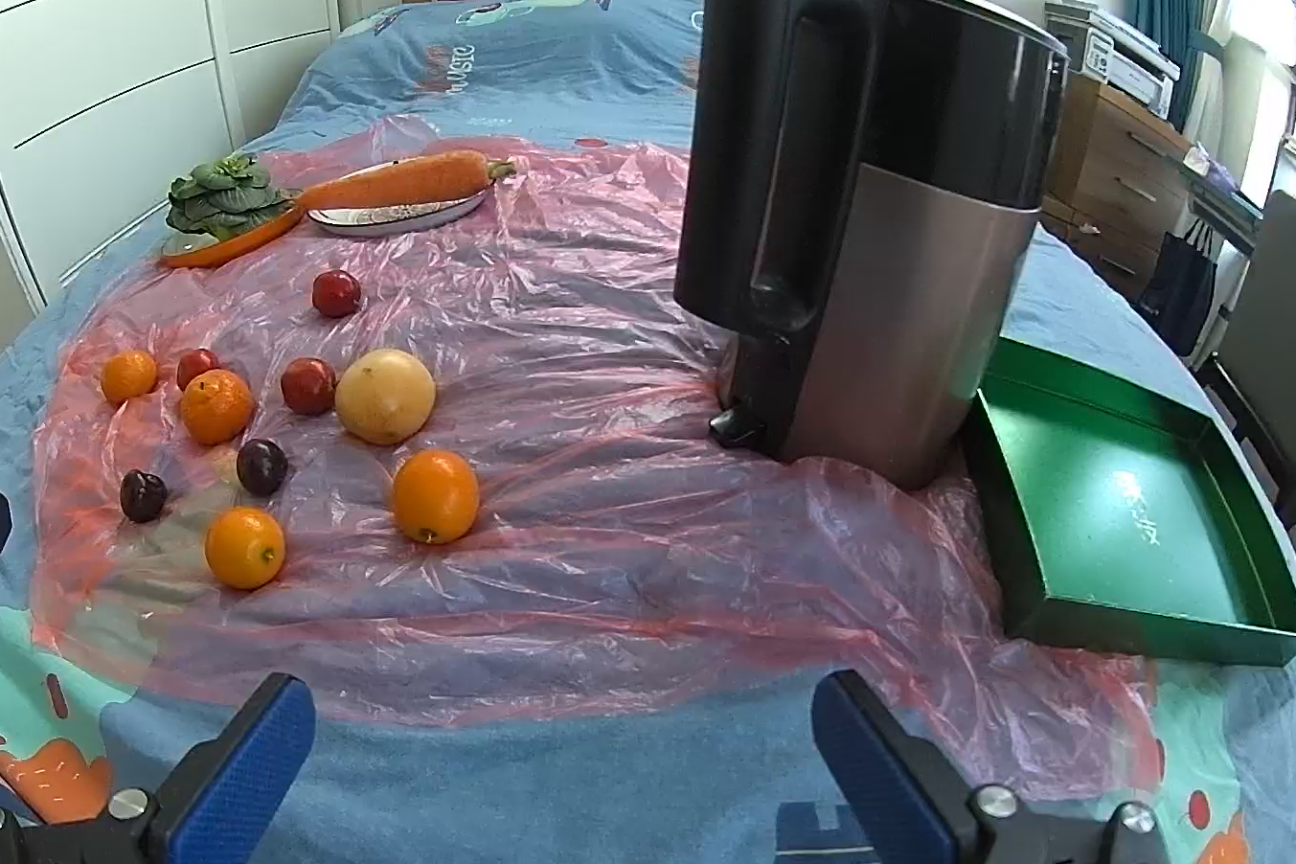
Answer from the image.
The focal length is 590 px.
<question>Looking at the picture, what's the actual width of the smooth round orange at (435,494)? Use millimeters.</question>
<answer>Around 37 millimeters</answer>
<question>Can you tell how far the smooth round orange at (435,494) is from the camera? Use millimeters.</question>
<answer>Around 243 millimeters</answer>
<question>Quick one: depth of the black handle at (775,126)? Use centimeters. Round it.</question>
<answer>Around 15 centimeters</answer>
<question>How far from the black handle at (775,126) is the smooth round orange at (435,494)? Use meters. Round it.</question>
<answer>Around 0.19 meters</answer>
